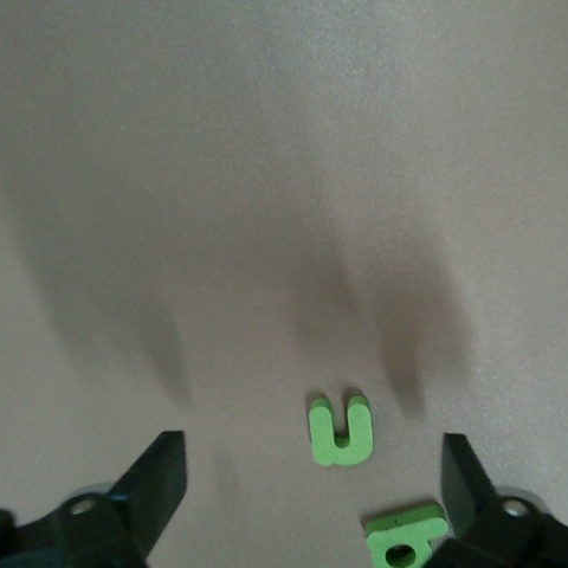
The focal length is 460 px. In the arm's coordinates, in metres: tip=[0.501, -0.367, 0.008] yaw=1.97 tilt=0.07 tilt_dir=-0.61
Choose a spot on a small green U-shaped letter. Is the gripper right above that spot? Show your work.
Small green U-shaped letter: at (331, 449)
Where the gripper would land: (316, 451)
Error right in the image: about 0.006 m
Error up in the image: about 0.001 m
Image right, in the arm's axes = (cos(yaw), sin(yaw)) = (cos(1.97), sin(1.97)) = (-0.389, 0.921)
Image up, in the arm's axes = (-sin(yaw), cos(yaw)) = (-0.921, -0.389)
Move = error right * image right + error up * image up = 0.006 * (-0.389, 0.921) + 0.001 * (-0.921, -0.389) = (-0.003, 0.005) m
New position = tip + move = (0.501, -0.367) + (-0.003, 0.005) = (0.498, -0.362) m
Distance to move = sqrt((-0.003)^2 + 0.005^2) = 0.006 m
Lined up (within 0.02 m)? 0.006 < 0.02, so yes
